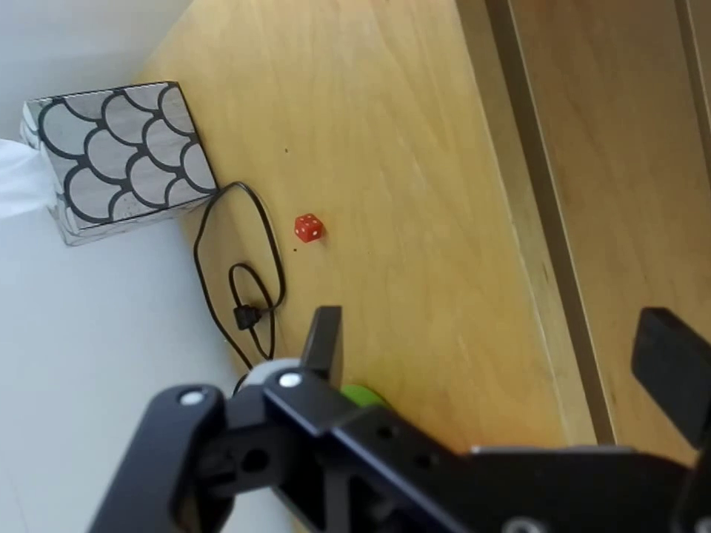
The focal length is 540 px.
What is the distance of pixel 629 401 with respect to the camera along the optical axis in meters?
0.340

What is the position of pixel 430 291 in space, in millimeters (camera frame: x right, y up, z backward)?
(49, -16, -347)

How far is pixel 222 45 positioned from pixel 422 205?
0.240 metres

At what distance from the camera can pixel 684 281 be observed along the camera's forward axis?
1.292 ft

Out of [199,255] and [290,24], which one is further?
[199,255]

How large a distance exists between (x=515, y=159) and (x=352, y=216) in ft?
0.455

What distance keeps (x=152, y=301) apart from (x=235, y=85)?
1.076 feet

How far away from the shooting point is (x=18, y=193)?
477mm

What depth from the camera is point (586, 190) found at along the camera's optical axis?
0.320m

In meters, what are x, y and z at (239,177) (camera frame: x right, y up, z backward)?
(-0.106, 0.082, -0.505)

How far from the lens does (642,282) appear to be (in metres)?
0.355

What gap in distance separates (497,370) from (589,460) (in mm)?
238

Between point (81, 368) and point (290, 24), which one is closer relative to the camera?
point (290, 24)

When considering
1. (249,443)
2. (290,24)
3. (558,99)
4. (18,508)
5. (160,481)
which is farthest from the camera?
(18,508)

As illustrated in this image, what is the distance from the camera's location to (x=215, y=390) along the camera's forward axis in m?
0.113

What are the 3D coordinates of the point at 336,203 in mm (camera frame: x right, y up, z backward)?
(-13, 46, -397)

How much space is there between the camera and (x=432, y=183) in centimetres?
31.2

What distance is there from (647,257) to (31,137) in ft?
1.670

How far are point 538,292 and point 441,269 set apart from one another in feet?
0.215

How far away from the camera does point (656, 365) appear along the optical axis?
14.3cm

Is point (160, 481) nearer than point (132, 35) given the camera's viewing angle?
Yes

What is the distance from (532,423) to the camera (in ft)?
1.033

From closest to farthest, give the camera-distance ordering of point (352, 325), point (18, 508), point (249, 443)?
point (249, 443)
point (352, 325)
point (18, 508)
